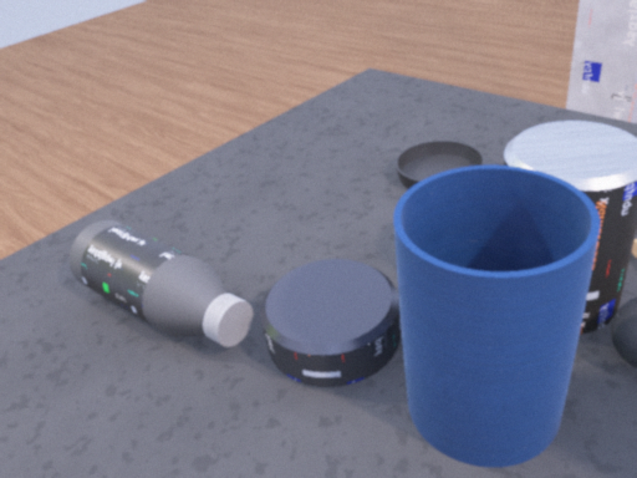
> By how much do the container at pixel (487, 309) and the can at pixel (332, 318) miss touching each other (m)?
0.016
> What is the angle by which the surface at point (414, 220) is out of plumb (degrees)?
0
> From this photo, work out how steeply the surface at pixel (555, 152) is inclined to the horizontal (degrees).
0
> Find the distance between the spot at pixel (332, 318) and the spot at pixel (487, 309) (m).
0.129
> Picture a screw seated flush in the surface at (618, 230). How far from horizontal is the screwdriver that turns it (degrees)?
0
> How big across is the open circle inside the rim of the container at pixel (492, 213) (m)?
0.078
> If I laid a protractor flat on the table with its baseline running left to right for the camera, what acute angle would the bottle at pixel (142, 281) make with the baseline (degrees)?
39
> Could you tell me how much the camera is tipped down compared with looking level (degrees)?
35
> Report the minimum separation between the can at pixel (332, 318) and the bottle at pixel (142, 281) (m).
0.007
